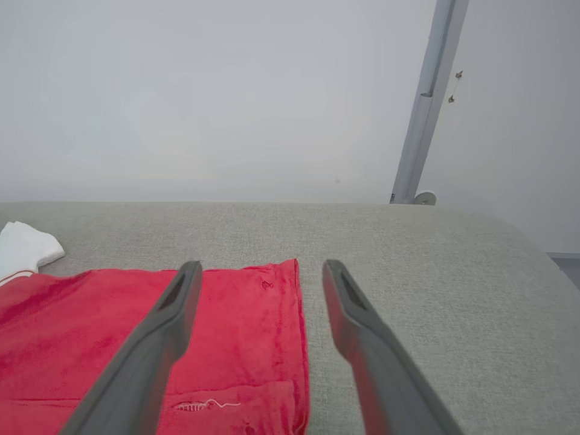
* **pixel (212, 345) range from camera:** 22.9 centimeters
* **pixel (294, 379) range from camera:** 21.1 centimeters
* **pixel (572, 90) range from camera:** 54.6 centimeters
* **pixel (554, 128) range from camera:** 58.4 centimeters
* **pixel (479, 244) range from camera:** 36.3 centimeters
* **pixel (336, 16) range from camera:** 43.4 centimeters
